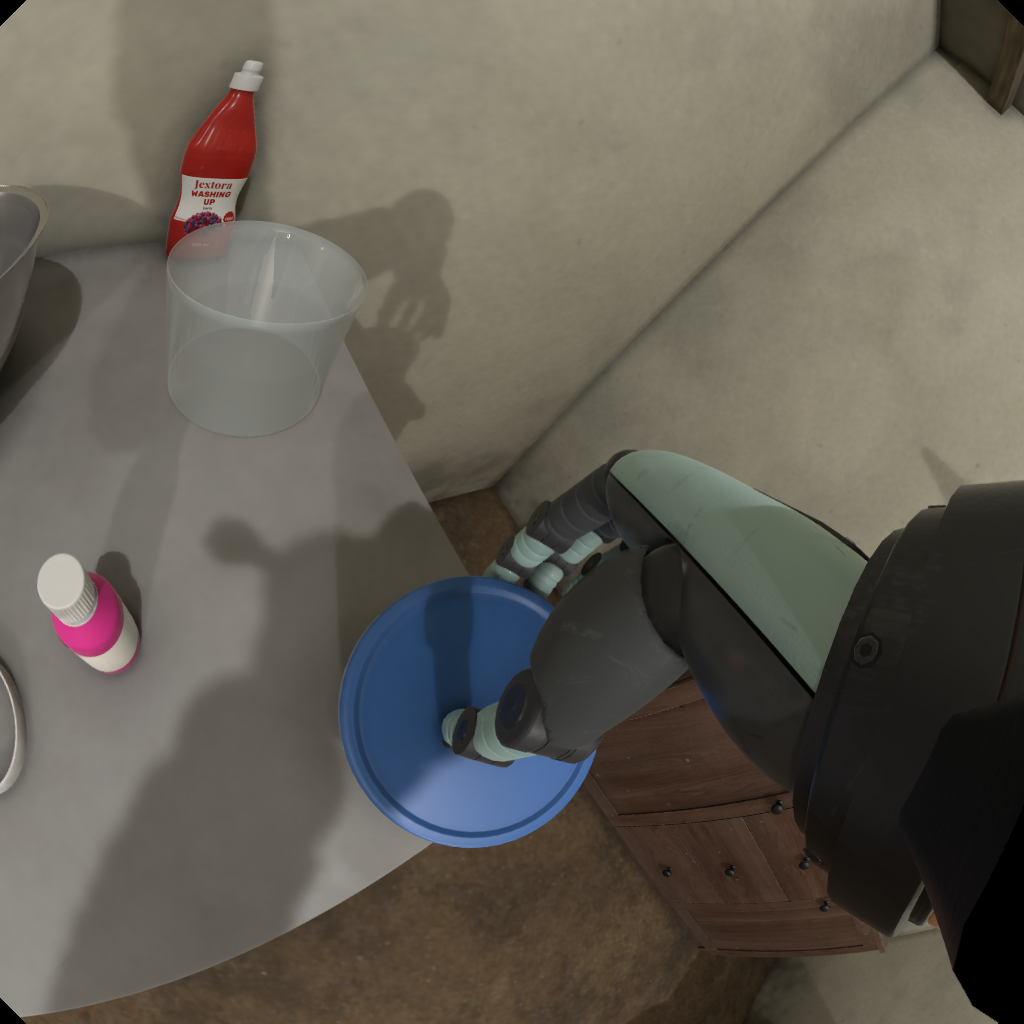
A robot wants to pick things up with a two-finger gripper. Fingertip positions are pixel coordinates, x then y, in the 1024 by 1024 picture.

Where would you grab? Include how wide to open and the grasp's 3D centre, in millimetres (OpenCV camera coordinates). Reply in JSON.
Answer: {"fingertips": [[56, 549], [123, 678]], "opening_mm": 71, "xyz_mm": [-185, 43, 114]}

